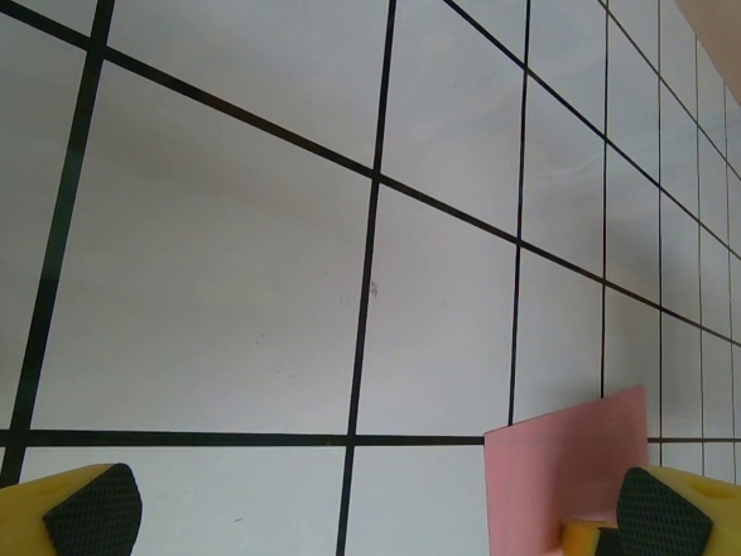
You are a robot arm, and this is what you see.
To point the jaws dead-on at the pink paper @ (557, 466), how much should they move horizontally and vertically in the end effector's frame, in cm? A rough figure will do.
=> right 10 centimetres / down 13 centimetres
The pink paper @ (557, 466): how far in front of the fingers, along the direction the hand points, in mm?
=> approx. 135 millimetres
